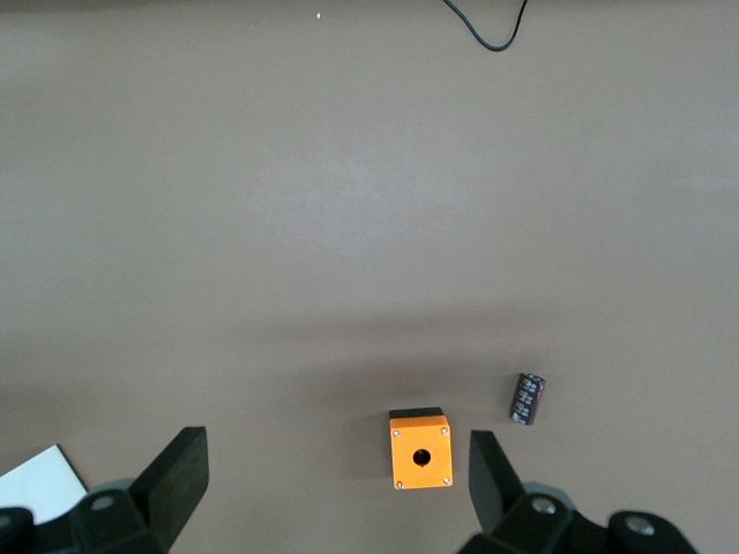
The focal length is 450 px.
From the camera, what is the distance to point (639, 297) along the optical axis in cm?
59.2

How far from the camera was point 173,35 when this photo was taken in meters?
0.562

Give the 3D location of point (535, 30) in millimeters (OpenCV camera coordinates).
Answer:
(207, -316, 563)

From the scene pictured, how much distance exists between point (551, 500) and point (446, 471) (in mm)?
476

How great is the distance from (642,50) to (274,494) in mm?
763

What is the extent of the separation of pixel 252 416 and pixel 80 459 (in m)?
0.248

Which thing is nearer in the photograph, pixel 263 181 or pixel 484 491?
pixel 484 491

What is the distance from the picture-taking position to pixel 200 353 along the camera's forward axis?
0.597m

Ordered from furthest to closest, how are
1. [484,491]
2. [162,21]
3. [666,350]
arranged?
[666,350], [162,21], [484,491]

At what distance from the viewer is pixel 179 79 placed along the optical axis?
56.6 cm

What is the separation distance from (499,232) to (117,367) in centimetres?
54.1

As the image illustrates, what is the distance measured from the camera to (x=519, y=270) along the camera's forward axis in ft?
1.930

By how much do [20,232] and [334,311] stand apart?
42.6 centimetres

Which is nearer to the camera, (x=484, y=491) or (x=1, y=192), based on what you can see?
(x=484, y=491)

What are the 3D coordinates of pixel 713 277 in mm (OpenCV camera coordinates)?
(454, -2, 590)

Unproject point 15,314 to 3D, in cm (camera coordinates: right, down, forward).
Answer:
(-47.7, 4.8, 59.2)

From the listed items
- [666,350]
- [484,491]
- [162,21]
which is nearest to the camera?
[484,491]

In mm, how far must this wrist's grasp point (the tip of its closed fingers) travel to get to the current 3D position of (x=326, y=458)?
486

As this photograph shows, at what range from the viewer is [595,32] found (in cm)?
56.3

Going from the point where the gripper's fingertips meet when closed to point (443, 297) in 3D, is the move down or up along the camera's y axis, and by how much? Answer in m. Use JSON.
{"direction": "up", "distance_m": 0.035}

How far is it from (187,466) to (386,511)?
1.822 feet

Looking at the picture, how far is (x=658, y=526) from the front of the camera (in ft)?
0.309

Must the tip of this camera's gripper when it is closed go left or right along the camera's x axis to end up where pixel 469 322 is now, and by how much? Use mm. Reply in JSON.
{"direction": "right", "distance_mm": 140}

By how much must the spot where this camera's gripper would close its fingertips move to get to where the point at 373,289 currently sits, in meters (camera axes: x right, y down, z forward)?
(0.012, -0.046, 0.426)

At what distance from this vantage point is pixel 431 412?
1.943 feet

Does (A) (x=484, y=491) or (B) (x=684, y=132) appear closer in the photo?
(A) (x=484, y=491)

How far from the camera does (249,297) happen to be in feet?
1.936
